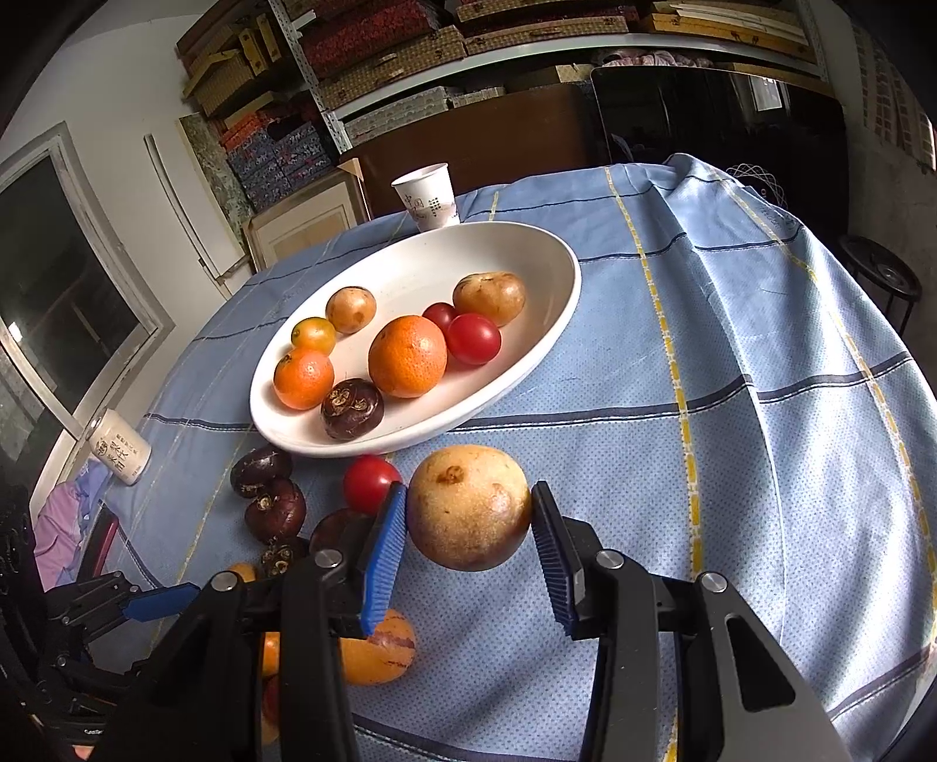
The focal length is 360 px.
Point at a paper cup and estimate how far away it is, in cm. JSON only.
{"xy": [424, 191], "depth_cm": 37.2}
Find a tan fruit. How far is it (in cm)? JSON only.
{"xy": [467, 496], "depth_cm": 10.8}
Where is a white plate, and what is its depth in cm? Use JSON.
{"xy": [417, 271], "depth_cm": 32.8}
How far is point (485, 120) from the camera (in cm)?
91.6
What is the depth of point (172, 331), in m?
1.044
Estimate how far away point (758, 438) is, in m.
0.121
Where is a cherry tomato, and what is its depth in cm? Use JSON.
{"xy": [473, 340], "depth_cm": 19.9}
